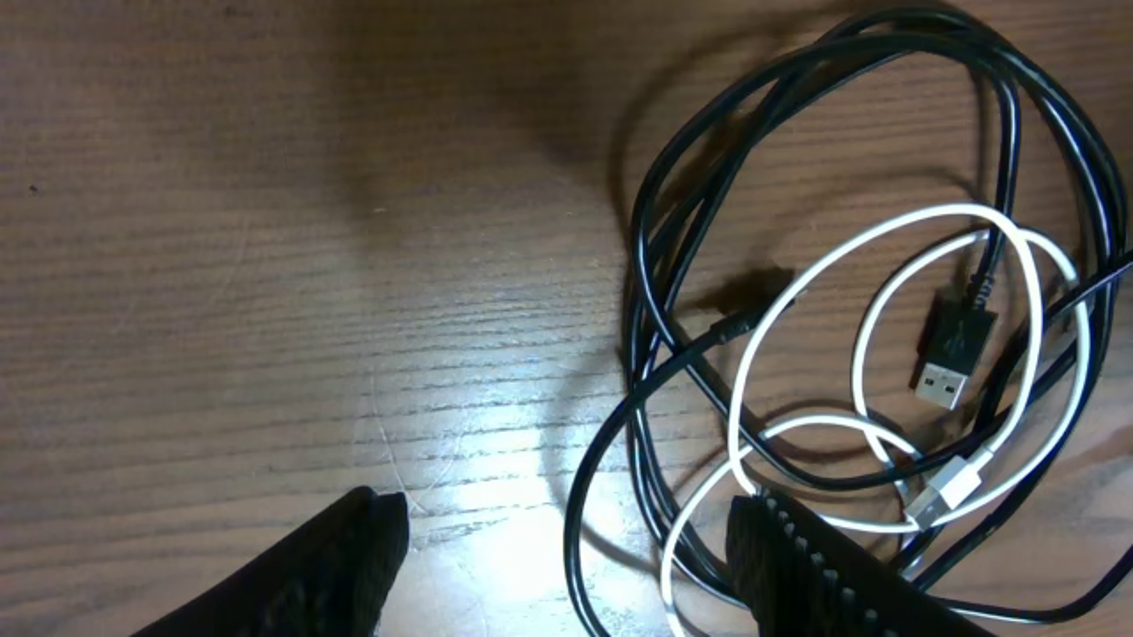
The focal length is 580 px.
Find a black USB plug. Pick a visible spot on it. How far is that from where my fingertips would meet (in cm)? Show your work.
Where the fingertips would meet: at (565, 523), depth ≈ 9.5 cm
Black USB plug: at (962, 326), depth ≈ 18.3 cm
Ahead = object depth − fingertip depth = 18.3 − 9.5 = 8.8 cm
Right of the fingertips ≈ 12.6 cm
Down from the fingertips ≈ -3.2 cm
Total distance = √(ahead² + right² + down²) = √(8.8² + 12.6² + (-3.2)²) = 15.7 cm
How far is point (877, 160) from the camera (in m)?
0.169
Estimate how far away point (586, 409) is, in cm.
17.6
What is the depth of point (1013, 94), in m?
0.162
